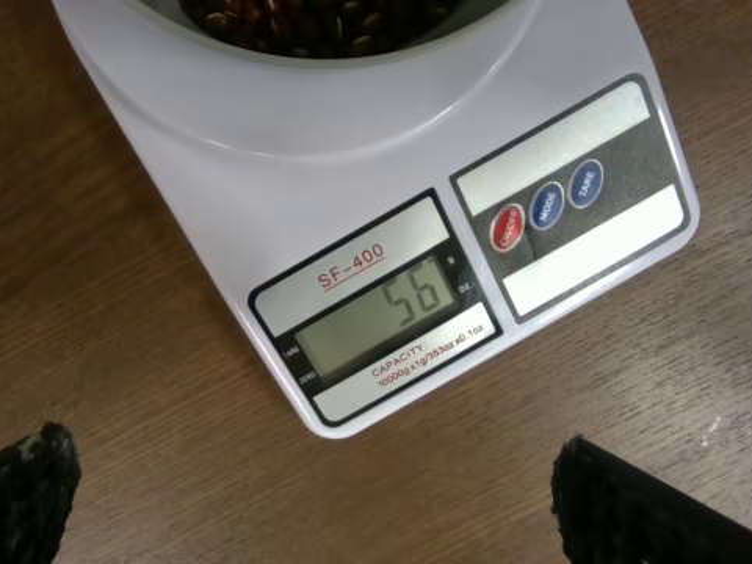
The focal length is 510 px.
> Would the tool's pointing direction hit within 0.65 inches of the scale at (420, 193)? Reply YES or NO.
NO
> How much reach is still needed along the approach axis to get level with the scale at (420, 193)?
roughly 3.3 inches
